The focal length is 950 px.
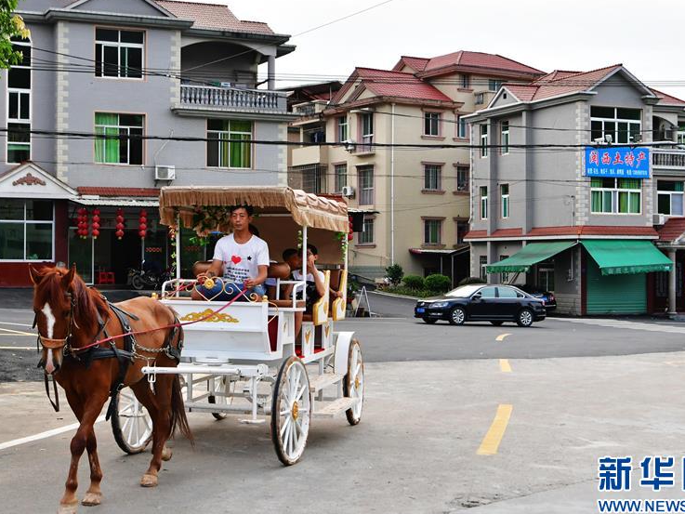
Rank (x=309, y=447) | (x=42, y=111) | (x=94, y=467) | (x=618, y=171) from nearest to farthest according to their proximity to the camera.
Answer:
(x=94, y=467) < (x=309, y=447) < (x=42, y=111) < (x=618, y=171)

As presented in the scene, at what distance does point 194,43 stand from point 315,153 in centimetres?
2033

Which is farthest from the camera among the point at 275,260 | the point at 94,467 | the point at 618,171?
the point at 618,171

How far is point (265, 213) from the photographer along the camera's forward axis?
12.3m

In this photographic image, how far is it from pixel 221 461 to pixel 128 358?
186 centimetres

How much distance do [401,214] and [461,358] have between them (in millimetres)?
35621

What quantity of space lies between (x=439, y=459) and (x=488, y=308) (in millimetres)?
25783

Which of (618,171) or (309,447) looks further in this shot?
(618,171)

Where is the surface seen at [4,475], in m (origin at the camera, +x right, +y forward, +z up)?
(-3.11, 8.68, -2.01)

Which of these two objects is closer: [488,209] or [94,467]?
[94,467]

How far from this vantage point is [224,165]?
40.2 m

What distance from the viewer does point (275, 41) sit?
135 ft

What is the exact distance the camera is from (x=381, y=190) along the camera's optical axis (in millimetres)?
55923

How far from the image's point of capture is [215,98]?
39.5 meters

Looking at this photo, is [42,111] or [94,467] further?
[42,111]

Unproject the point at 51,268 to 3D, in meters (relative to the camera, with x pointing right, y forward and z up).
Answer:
(-2.35, 7.61, -0.09)

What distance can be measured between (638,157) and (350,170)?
17.2m

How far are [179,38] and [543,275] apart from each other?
894 inches

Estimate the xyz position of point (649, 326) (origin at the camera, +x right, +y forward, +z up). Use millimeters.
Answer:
(12291, 38257, -2792)

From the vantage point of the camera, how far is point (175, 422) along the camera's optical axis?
919 cm

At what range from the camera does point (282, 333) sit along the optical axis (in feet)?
32.4

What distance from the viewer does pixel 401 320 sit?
121ft

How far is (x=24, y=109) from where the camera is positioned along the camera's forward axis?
38.3 metres
